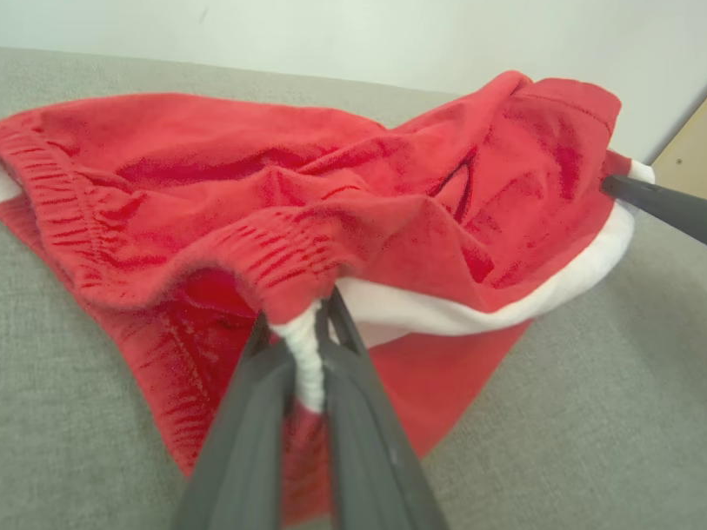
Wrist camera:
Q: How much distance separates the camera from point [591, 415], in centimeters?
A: 19.8
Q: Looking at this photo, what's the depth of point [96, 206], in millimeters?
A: 145
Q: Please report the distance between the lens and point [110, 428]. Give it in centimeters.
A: 11.6
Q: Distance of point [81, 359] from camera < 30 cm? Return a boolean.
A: True
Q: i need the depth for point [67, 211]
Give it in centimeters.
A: 13.6
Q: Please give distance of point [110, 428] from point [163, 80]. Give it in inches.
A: 10.5
